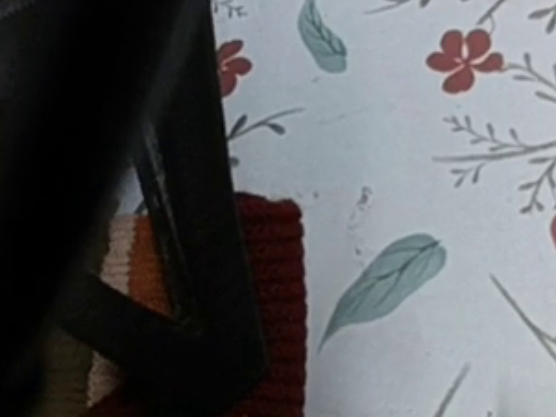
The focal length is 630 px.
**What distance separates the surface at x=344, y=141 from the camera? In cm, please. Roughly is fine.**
14

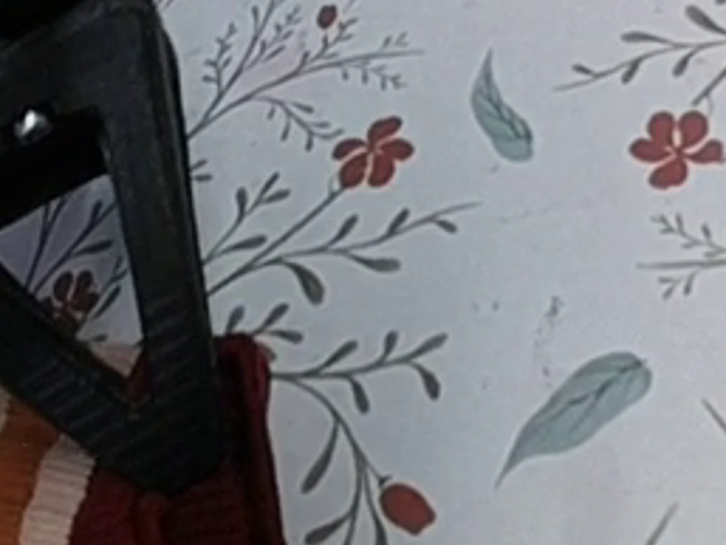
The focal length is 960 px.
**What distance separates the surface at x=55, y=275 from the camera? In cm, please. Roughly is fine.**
21

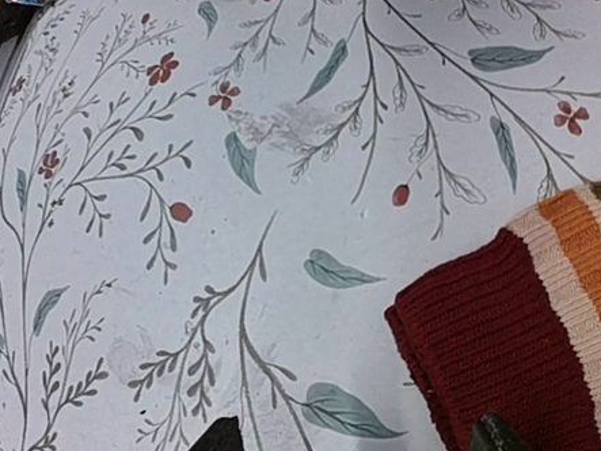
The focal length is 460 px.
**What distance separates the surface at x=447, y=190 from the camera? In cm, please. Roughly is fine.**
15

